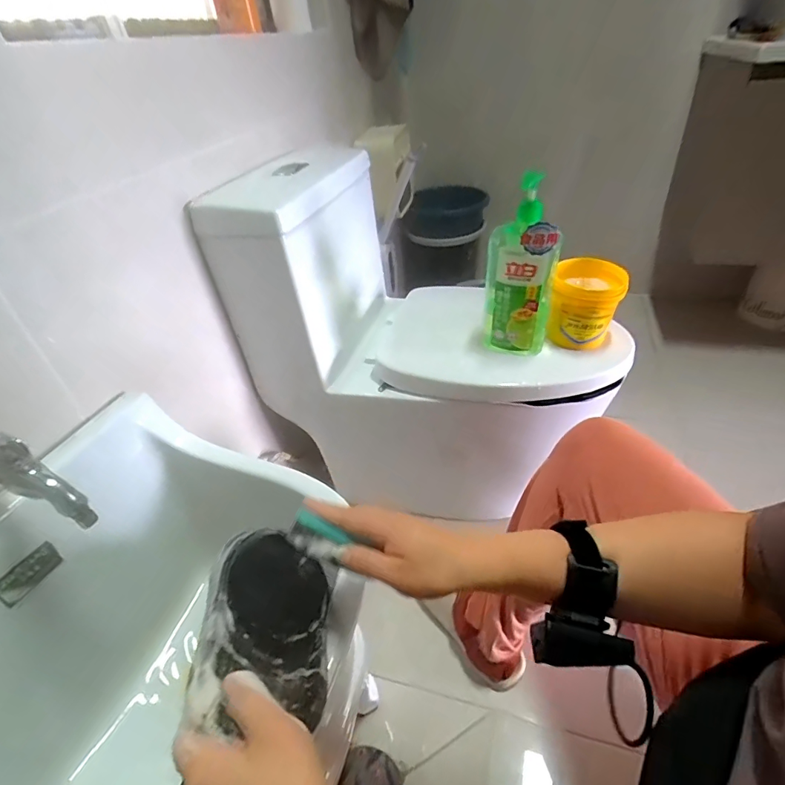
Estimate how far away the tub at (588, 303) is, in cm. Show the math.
Edge pixels: (587, 256), (587, 350)
Actual size ≈ 16.3 cm
Apparent size = 350 - 256 = 94 px
Focal length ≈ 450 px
Distance = focal length × actual size / apparent size = 450 × 16.3 / 94 = 78.0 cm
